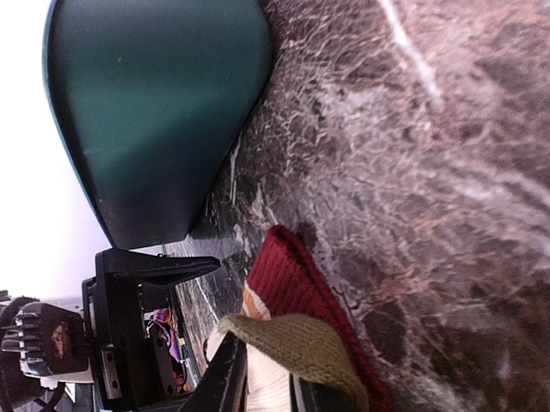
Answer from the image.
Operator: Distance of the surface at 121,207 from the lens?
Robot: 17.8 centimetres
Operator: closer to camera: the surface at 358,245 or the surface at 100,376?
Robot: the surface at 358,245
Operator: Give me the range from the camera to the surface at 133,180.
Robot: 15.0 centimetres
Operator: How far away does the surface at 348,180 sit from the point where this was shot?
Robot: 7.9 centimetres
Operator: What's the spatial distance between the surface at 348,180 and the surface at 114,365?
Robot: 19.7 centimetres
